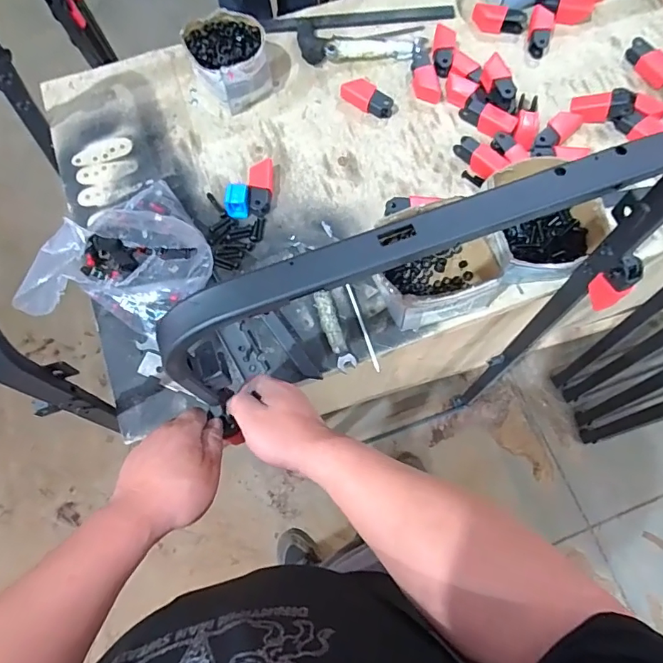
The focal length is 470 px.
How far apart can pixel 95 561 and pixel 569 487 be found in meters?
1.356

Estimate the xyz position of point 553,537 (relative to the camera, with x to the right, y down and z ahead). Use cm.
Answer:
(63.0, 58.3, 133.7)

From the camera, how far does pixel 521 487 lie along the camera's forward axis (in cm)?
136.0

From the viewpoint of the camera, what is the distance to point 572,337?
57.82 inches

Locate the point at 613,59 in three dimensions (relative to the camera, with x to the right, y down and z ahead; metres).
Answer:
(0.497, -0.480, 0.832)

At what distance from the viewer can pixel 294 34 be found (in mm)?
825

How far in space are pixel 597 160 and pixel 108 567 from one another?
1.606 feet

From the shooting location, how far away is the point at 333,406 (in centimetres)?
131.8

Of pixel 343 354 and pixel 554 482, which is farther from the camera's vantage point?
pixel 554 482

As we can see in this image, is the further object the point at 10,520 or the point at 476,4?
the point at 10,520

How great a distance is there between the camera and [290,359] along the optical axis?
2.125ft

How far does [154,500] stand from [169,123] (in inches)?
24.46

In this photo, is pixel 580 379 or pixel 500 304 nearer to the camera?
pixel 500 304

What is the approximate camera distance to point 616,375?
1.154m

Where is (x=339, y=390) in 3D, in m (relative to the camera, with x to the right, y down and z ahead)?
(0.022, 0.161, 1.296)

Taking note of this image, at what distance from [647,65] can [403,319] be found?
653 millimetres

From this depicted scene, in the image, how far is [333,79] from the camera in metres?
0.802

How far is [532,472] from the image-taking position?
53.84 inches

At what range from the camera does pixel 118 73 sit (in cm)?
81.2

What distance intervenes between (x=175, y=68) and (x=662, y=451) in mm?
1570

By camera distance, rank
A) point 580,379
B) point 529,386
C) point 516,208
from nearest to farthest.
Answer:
1. point 516,208
2. point 580,379
3. point 529,386

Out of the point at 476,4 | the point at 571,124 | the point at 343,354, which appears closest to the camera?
the point at 343,354

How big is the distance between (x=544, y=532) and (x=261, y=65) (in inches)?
53.31
